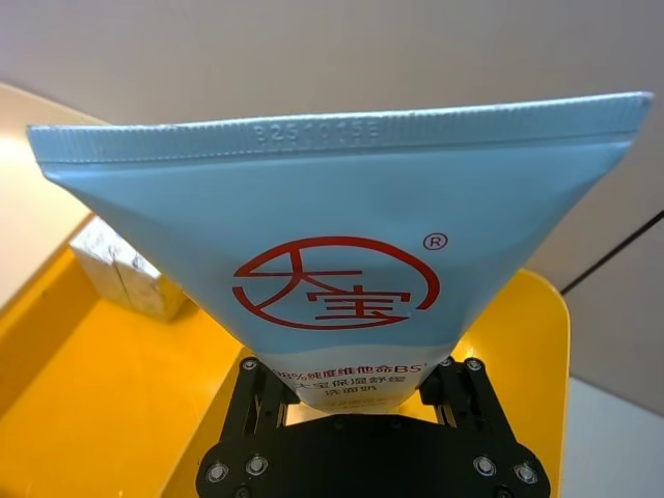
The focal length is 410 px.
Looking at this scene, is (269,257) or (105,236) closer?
(269,257)

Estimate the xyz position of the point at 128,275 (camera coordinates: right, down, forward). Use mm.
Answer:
(-154, 20, 304)

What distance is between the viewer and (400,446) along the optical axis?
0.375 ft

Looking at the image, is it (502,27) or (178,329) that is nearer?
(502,27)

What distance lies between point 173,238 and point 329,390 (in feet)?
0.261

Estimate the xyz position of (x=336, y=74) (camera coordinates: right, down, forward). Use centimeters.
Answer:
(0.2, -10.7, 24.9)

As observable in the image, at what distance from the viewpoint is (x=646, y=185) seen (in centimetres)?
22.2

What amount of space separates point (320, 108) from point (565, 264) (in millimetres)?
206

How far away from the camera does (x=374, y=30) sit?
0.218 metres

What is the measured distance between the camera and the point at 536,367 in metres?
0.308

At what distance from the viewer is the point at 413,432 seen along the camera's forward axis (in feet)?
0.390

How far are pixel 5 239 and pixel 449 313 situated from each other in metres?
0.442

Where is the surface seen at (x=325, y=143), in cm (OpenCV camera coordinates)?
(-0.1, -1.3, 5.0)

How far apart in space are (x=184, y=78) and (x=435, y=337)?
29.3 cm

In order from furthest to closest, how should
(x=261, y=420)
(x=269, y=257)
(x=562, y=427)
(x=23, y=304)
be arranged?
1. (x=23, y=304)
2. (x=562, y=427)
3. (x=261, y=420)
4. (x=269, y=257)

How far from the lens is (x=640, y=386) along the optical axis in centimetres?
36.3

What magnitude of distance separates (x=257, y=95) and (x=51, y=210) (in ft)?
0.893

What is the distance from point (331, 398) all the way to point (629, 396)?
1.266 ft

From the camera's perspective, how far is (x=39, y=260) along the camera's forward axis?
309 mm

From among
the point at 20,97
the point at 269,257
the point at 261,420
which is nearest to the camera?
the point at 269,257

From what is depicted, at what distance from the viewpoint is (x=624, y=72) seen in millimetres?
185

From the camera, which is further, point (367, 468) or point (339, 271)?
point (367, 468)

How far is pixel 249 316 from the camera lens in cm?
8.4
